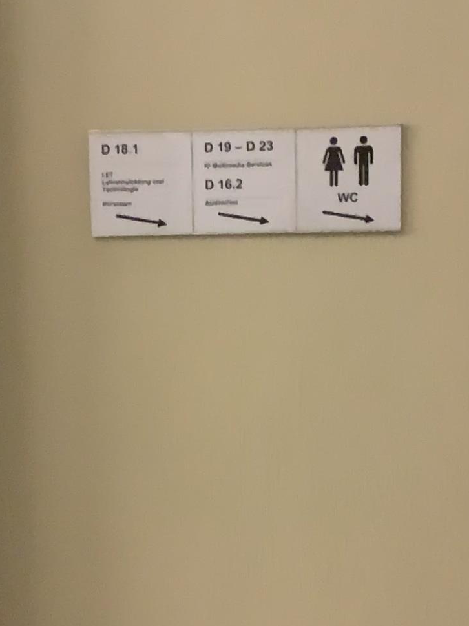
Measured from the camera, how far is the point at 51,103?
2116 mm

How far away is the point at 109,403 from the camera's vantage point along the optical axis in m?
2.15

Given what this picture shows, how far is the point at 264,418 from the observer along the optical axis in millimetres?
2131

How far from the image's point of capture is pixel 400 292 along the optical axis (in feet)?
6.89

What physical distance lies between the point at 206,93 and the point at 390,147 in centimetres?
39

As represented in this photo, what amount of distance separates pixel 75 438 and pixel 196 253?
0.46 meters

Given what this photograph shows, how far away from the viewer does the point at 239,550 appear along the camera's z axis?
2.15 meters

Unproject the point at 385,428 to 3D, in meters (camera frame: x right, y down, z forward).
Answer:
(0.31, 0.24, 2.12)

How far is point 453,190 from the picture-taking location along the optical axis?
81.9 inches

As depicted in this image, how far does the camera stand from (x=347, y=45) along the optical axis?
207 cm

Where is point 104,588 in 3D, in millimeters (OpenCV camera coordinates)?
(-276, 586, 2173)

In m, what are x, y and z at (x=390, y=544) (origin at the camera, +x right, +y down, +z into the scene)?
(0.32, 0.48, 2.13)

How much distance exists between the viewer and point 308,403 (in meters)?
2.12

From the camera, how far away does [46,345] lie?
2149 millimetres
